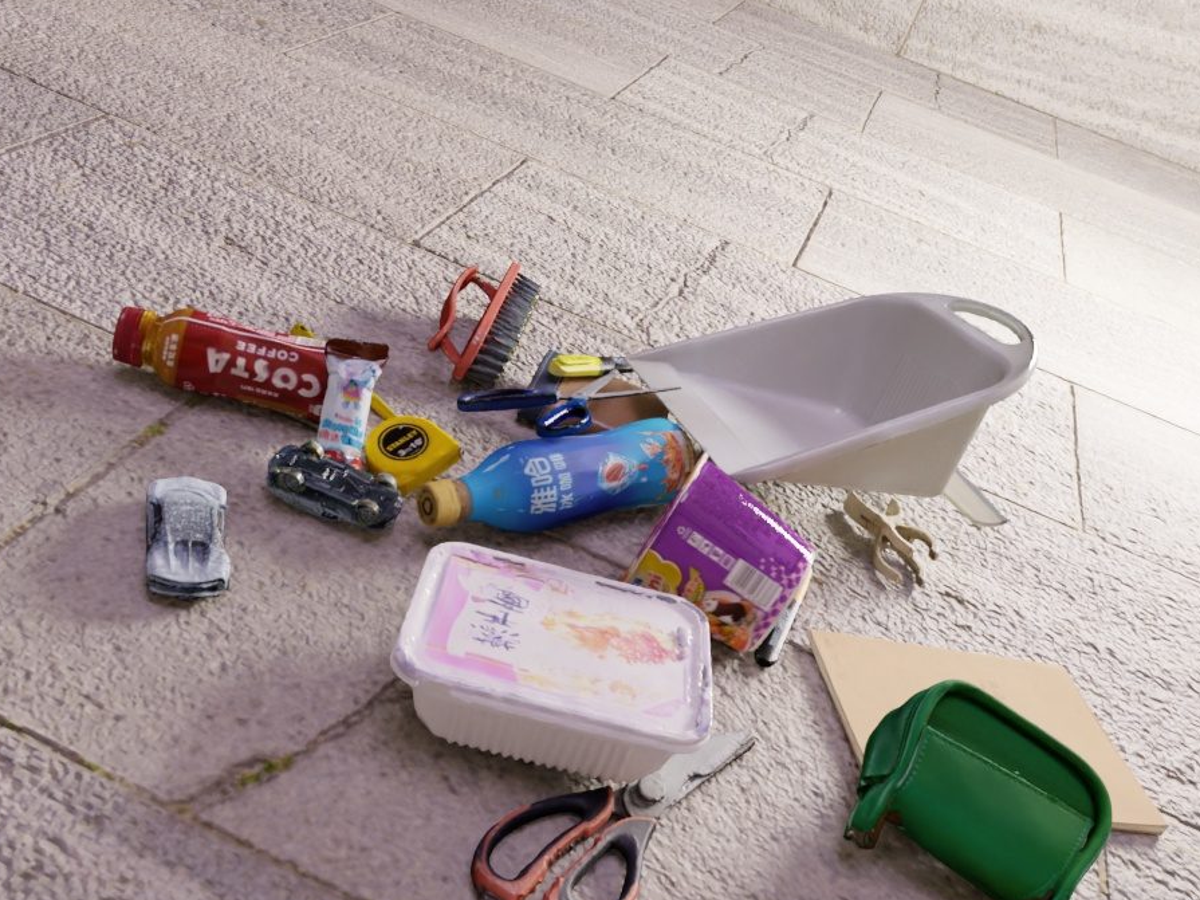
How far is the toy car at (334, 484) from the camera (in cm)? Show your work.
Edges: (270, 459), (397, 516)
Physical size across the line of sight ≈ 9.1 cm
Size in pixels = √((397 - 270)² + (516 - 459)²) = 139 px
Focal length ≈ 1230 px
Distance = focal length × physical size / size in pixels = 1230 × 9.1 / 139 = 80.5 cm
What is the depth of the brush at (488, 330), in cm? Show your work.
Edges: (514, 262), (461, 381)
Physical size across the line of sight ≈ 10.8 cm
Size in pixels = √((514 - 461)² + (381 - 262)²) = 130 px
Distance = focal length × physical size / size in pixels = 1230 × 10.8 / 130 = 102.2 cm
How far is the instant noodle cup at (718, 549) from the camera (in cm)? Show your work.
Edges: (660, 516), (798, 607)
Physical size across the line of sight ≈ 10.9 cm
Size in pixels = √((798 - 660)² + (607 - 516)²) = 165 px
Distance = focal length × physical size / size in pixels = 1230 × 10.9 / 165 = 81.3 cm
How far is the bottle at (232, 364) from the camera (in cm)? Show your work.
Edges: (113, 331), (326, 385)
Physical size across the line of sight ≈ 15.6 cm
Size in pixels = √((326 - 113)² + (385 - 331)²) = 220 px
Distance = focal length × physical size / size in pixels = 1230 × 15.6 / 220 = 87.2 cm
